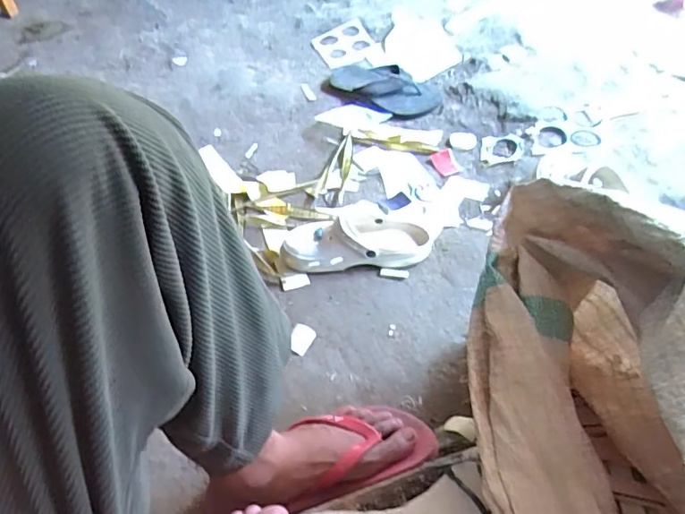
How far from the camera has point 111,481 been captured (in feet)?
0.979

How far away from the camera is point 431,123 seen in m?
1.099

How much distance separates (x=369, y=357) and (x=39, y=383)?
1.709 ft

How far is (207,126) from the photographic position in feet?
3.851

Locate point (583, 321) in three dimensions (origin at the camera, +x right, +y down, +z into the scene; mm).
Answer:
(260, 69, 560)

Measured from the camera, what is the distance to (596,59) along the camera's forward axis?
1.092 meters

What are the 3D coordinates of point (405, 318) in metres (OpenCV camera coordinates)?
(0.094, 0.091, 0.770)

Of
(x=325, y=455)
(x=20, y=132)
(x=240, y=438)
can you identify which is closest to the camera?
(x=20, y=132)

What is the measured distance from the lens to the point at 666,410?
0.928 feet

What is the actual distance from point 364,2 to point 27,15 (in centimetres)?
92.8

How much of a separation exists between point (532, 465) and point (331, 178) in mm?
719

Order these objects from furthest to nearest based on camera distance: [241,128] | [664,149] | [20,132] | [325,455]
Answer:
[241,128], [664,149], [325,455], [20,132]

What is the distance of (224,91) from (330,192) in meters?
0.420

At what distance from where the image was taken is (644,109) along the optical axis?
98.5cm

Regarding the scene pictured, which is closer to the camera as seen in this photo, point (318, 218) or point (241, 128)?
point (318, 218)

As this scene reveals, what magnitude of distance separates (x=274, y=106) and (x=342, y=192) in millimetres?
313

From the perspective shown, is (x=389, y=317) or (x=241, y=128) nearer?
(x=389, y=317)

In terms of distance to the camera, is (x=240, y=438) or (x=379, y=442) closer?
(x=240, y=438)

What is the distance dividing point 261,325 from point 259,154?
2.321 ft

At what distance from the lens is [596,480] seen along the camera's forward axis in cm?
41.3

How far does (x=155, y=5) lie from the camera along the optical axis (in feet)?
4.790

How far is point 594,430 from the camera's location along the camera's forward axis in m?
0.519

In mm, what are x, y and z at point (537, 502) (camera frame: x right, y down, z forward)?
(148, 185, 391)
